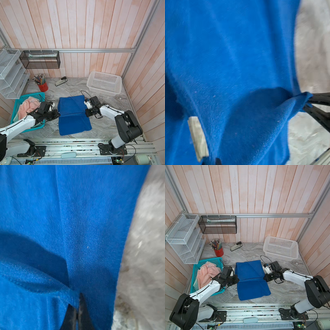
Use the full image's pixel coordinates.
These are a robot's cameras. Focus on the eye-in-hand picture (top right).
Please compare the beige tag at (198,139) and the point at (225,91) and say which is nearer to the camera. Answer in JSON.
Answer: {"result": "beige tag at (198,139)"}
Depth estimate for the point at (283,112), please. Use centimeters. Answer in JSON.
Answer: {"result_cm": 22}
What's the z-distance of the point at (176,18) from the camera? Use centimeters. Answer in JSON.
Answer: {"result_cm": 11}
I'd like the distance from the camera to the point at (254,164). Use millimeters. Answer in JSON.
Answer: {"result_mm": 157}
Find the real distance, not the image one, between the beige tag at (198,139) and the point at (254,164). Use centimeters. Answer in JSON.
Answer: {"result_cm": 10}
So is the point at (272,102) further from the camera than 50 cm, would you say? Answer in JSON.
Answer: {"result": false}
